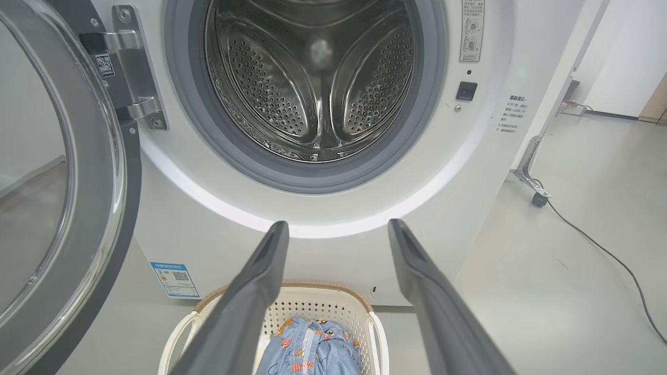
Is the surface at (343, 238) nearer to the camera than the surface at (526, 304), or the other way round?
surface at (343, 238)
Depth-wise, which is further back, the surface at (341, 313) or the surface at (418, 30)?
surface at (341, 313)
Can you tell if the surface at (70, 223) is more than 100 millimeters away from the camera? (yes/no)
Yes
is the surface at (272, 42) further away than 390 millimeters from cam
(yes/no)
Yes
